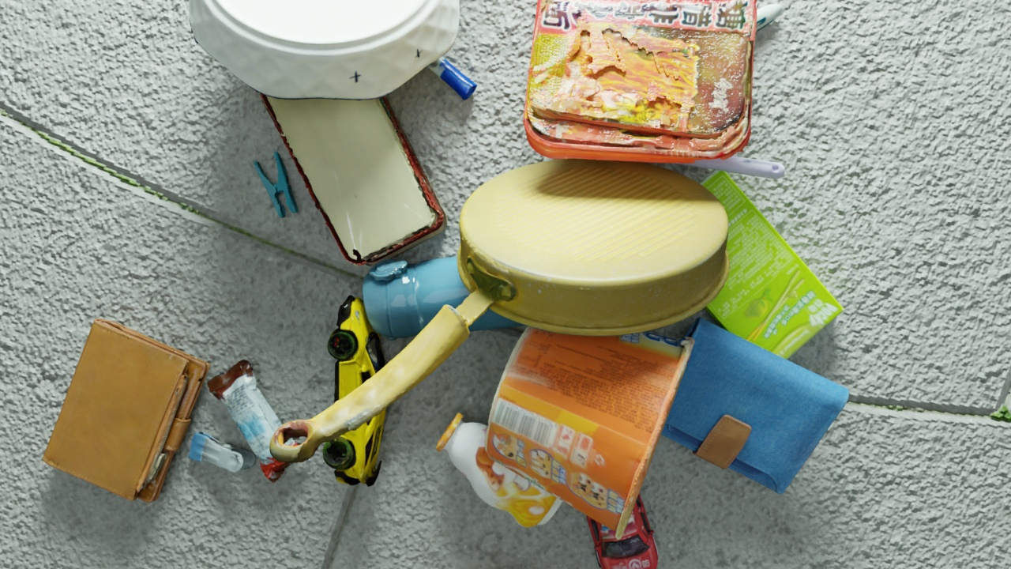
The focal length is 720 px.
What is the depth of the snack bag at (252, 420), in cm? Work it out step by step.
Endpoints: (217, 374), (282, 474)
Physical size ≈ 10.1 cm
Size in pixels = sqrt((282 - 217)^2 + (474 - 374)^2) = 119 px
Distance from the camera = focal length * physical size / size in pixels = 720 * 10.1 / 119 = 61.1 cm
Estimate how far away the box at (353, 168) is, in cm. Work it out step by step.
Endpoints: (310, 98), (391, 257)
Physical size ≈ 14.3 cm
Size in pixels = sqrt((391 - 310)^2 + (257 - 98)^2) = 178 px
Distance from the camera = focal length * physical size / size in pixels = 720 * 14.3 / 178 = 57.8 cm
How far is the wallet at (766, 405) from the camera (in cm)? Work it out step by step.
Endpoints: (688, 332), (844, 407)
Physical size ≈ 14.0 cm
Size in pixels = sqrt((844 - 688)^2 + (407 - 332)^2) = 173 px
Distance from the camera = focal length * physical size / size in pixels = 720 * 14.0 / 173 = 58.3 cm
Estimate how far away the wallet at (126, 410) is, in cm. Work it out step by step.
Endpoints: (155, 340), (97, 486)
Physical size ≈ 13.4 cm
Size in pixels = sqrt((155 - 97)^2 + (486 - 340)^2) = 157 px
Distance from the camera = focal length * physical size / size in pixels = 720 * 13.4 / 157 = 61.5 cm
